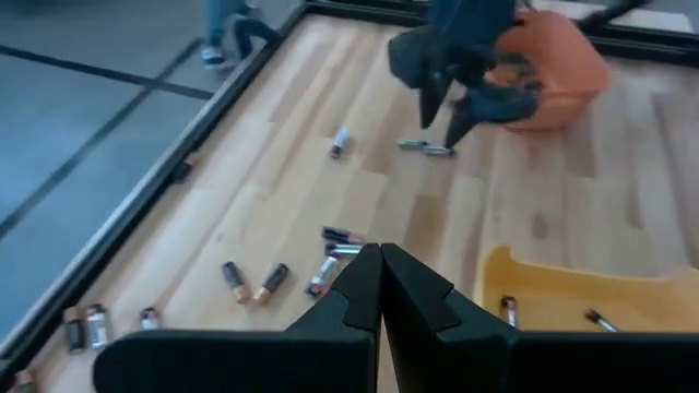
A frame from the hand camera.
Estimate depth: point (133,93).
Roughly 2.09 metres.
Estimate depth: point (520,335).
Roughly 0.04 metres.
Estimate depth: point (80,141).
Roughly 1.86 metres.
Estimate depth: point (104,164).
Roughly 1.76 metres.
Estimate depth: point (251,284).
Roughly 0.39 metres.
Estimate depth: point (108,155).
Roughly 1.79 metres.
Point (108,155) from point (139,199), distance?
Roughly 1.67 metres.
